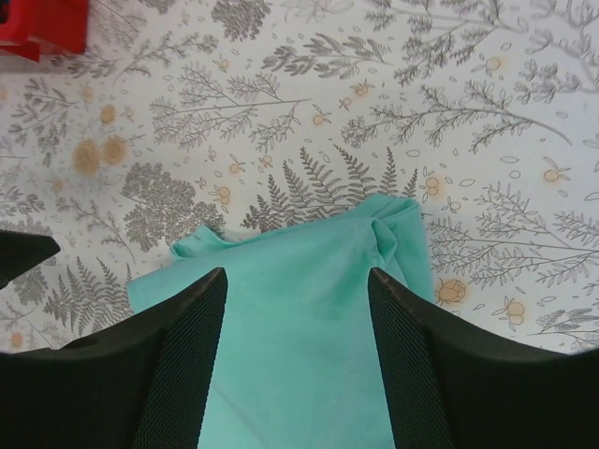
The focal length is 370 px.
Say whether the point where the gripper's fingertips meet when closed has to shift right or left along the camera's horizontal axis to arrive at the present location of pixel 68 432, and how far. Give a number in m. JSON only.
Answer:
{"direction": "left", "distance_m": 0.032}

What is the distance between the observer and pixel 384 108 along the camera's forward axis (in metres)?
0.288

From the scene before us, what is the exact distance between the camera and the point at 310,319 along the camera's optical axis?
10.62 inches

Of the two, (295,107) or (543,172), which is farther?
(295,107)

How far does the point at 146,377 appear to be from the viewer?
7.1 cm

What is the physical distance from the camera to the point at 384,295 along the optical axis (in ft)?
0.382

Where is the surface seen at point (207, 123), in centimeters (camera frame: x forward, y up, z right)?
(34.4, 9.9, -8.7)

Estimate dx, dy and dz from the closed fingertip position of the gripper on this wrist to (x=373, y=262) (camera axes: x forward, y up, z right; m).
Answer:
(0.101, -0.004, 0.052)

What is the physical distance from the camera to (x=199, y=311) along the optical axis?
0.106m

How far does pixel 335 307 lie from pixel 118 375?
213 mm

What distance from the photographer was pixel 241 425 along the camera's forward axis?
0.281 metres

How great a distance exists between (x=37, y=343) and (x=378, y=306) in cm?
47.5

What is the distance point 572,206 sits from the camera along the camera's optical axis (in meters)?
0.249

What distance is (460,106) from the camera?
27.0cm

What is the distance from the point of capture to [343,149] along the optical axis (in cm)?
30.1

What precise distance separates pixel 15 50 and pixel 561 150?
20.30 inches

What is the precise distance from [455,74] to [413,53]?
36 mm

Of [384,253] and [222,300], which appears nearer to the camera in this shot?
[222,300]

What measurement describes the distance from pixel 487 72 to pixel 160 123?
11.44 inches

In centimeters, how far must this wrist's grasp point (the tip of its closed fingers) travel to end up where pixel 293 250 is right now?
12.1

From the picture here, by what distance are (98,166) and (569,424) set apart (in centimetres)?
43.8

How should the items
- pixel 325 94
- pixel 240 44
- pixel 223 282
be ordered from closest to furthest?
pixel 223 282 < pixel 325 94 < pixel 240 44

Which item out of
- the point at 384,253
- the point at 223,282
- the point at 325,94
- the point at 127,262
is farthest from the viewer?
the point at 127,262

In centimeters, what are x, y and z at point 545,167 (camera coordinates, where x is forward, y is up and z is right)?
(25.3, 4.2, 17.1)

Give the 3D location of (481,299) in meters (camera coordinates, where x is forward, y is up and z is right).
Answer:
(0.270, -0.053, 0.134)

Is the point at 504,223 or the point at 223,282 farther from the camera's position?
the point at 504,223

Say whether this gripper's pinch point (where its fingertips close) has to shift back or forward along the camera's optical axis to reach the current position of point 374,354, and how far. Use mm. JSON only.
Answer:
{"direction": "forward", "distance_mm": 97}
